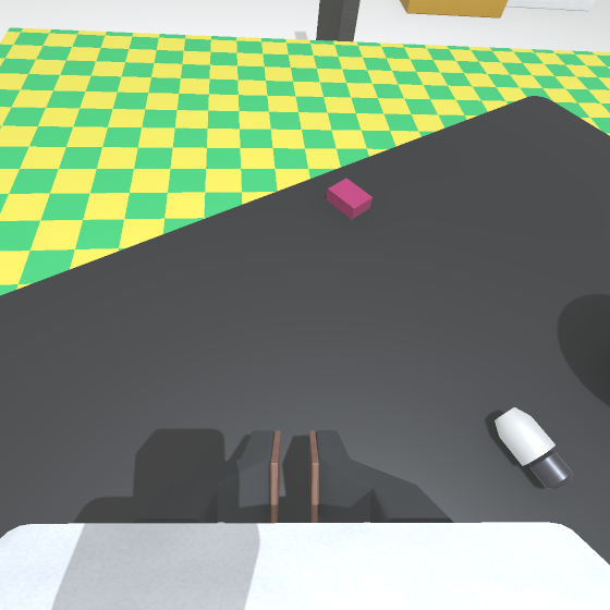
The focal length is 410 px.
depth of the plug at pixel (533, 448): 182 millimetres
depth at the spot at (216, 366): 209 millimetres
distance from camera to the spot at (40, 348): 207 millimetres
point-to-point distance the plug at pixel (533, 448)–the block at pixel (349, 198): 179 millimetres
viewer distance to the block at pixel (349, 198): 275 millimetres
lens-to-spot at (51, 116) distance: 315 millimetres
